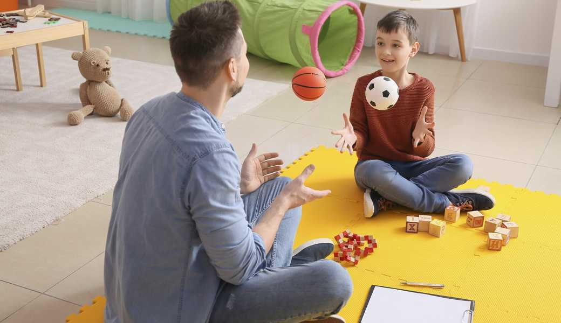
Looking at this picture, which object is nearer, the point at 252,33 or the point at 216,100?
the point at 216,100

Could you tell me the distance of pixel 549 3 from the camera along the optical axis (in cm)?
430

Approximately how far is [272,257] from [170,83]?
97.4 inches

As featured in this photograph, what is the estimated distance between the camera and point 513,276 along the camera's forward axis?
75.4 inches

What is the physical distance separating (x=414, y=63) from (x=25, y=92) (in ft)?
8.93

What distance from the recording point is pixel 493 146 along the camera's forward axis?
9.89 feet

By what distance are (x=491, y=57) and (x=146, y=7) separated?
322cm

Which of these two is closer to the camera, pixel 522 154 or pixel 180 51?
pixel 180 51

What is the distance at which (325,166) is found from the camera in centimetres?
273

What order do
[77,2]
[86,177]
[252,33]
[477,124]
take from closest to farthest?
[86,177] < [477,124] < [252,33] < [77,2]

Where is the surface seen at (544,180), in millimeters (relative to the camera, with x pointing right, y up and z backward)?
(1154, -84, -2615)

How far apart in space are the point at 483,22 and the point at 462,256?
121 inches

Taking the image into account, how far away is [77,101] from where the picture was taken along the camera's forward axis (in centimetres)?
352

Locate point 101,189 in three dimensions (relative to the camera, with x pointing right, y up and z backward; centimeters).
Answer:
(-74, -11, -247)

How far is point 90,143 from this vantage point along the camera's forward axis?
2938 millimetres

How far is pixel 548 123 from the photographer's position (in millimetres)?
3346

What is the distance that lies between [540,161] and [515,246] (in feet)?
2.95

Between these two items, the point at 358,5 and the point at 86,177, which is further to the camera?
the point at 358,5

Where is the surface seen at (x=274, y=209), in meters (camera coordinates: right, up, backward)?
(-0.01, -0.12, -1.49)

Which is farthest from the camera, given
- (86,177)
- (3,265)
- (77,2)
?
(77,2)

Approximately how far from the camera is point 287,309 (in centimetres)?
142

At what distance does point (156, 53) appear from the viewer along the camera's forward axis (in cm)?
463

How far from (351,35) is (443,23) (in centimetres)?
86
